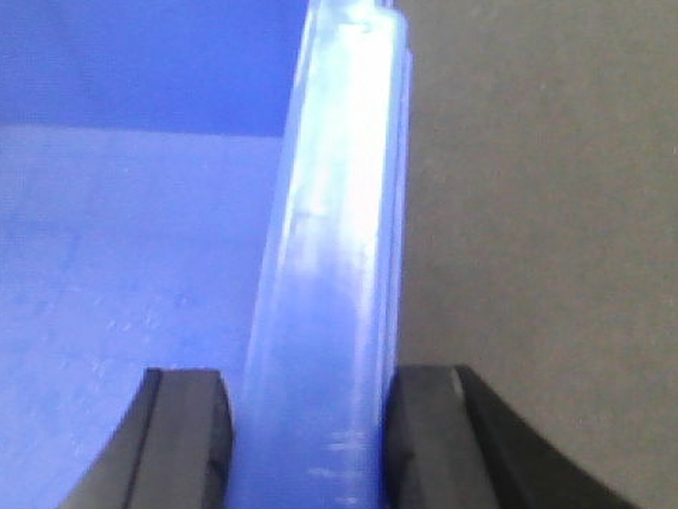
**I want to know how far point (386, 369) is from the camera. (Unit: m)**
0.113 metres.

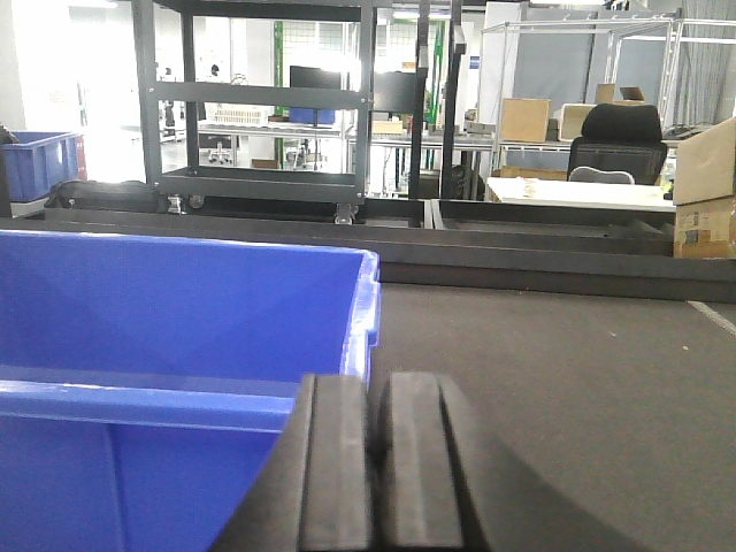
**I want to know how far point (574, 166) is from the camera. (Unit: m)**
3.076 metres.

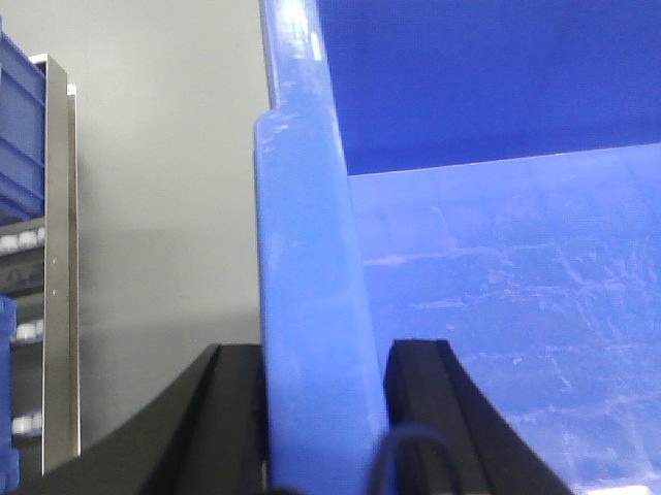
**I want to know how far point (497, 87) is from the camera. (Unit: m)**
0.267 metres.

